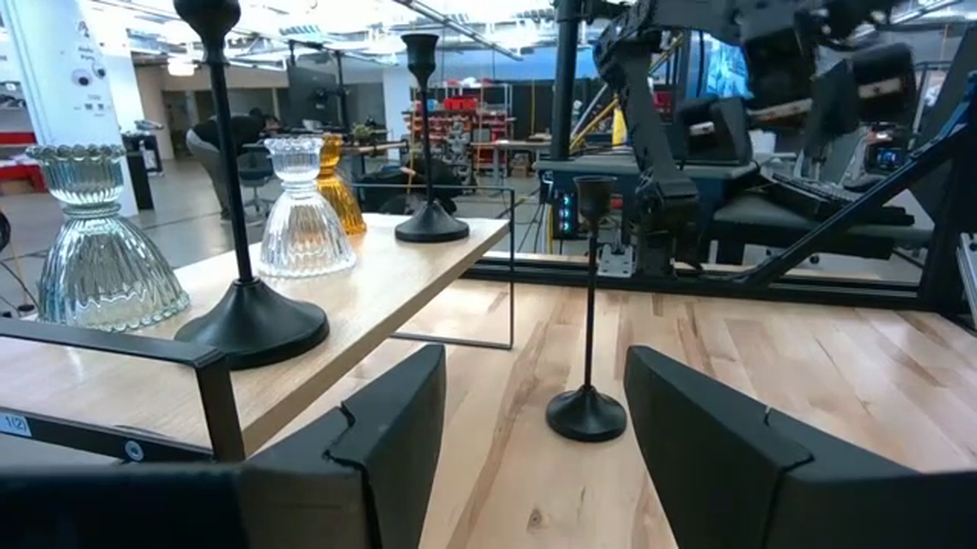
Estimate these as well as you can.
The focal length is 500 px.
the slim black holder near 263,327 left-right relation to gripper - left
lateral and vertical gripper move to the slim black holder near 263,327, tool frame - 12.4 cm to the left, 5.0 cm down
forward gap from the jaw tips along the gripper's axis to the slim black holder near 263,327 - 12.3 cm
